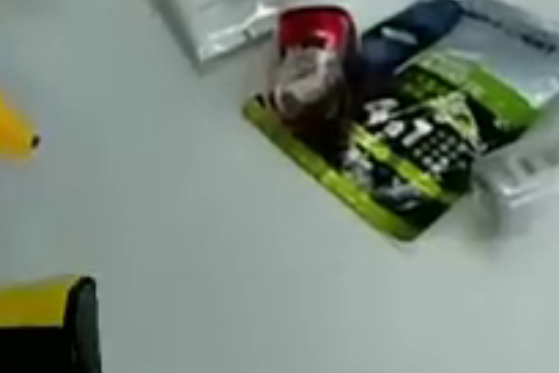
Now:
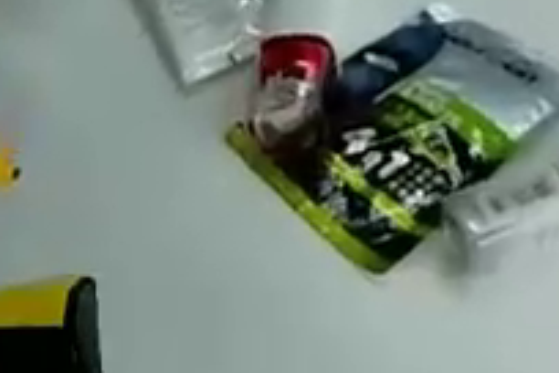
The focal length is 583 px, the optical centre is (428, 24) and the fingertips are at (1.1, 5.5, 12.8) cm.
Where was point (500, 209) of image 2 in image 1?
[531, 171]
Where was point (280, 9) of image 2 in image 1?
out of view
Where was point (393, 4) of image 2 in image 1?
out of view
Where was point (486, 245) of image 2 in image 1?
[517, 207]
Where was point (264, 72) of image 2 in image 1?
[283, 44]
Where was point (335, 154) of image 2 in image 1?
[357, 125]
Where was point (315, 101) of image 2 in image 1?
[337, 70]
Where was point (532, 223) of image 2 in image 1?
out of view
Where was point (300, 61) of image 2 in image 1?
[319, 31]
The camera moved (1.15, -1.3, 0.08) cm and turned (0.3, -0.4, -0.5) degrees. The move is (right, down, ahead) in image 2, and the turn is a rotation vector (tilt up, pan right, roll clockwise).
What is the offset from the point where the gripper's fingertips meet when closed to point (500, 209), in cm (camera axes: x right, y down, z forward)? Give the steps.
In image 1: (531, 171)
Lens distortion: small
Without the rotation = (531, 171) rotated by (-0.3, 0.4, 0.5) degrees = (534, 175)
Disparity in x = 534 − 500 = 34 px
Pixels from centre = 534 − 428 = 106 px
Depth = (focal length × move right − pixels from centre × move ahead) ÷ disparity = (583 × 1.15 − 106 × 0.08) ÷ 34 = (670.45 − 8.48) ÷ 34 = 661.97 ÷ 34 = 19.5 cm
Right of the camera ≈ 2.5 cm
Down from the camera ≈ 6.4 cm
Offset = (right, down, depth) − fingertips = (2.5, 6.4, 19.5) − (1.1, 5.5, 12.8) = (1.4, 0.9, 6.7) cm
If I closed now, would that point be between the fingertips? no
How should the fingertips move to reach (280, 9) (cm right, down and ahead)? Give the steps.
In image 1: out of view, so can't triangulate
Depth ≈ 31.5 cm
Right of the camera ≈ -8.2 cm
Down from the camera ≈ -0.8 cm
Offset = (right, down, depth) − fingertips = (-8.2, -0.8, 31.5) − (1.1, 5.5, 12.8) = (-9.3, -6.3, 18.7) cm
If I closed now, would that point be between the fingertips? no
